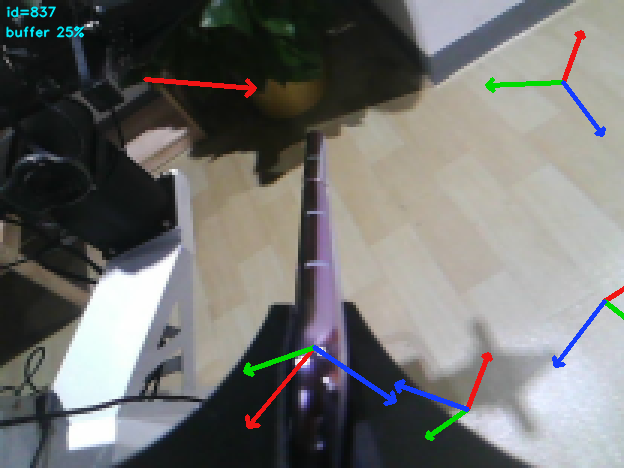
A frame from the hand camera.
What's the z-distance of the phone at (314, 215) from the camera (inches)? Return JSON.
{"estimate_in": 6.0}
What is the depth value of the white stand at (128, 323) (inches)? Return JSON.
{"estimate_in": 18.5}
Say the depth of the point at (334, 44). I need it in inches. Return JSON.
{"estimate_in": 67.9}
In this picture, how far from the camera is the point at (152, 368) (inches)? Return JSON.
{"estimate_in": 17.8}
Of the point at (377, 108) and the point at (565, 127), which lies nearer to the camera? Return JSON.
{"estimate": "point at (565, 127)"}
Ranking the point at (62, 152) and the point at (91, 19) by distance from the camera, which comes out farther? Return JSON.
{"estimate": "point at (62, 152)"}
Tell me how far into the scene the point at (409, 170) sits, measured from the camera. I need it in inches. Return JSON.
{"estimate_in": 53.4}
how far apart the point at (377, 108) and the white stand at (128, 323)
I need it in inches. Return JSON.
{"estimate_in": 46.8}
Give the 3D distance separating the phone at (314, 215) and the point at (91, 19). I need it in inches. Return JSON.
{"estimate_in": 10.1}
